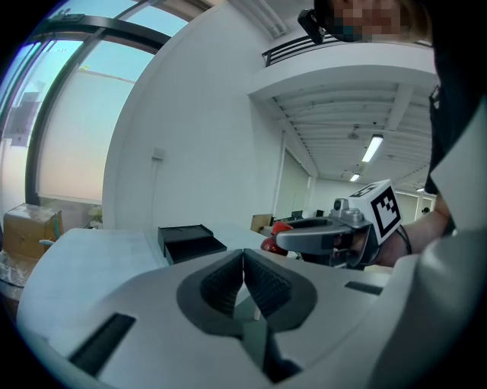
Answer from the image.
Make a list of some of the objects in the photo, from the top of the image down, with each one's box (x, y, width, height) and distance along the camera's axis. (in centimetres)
- cardboard box: [250, 214, 22, 19]; 182.8 cm
- black box: [158, 225, 69, 40]; 45.0 cm

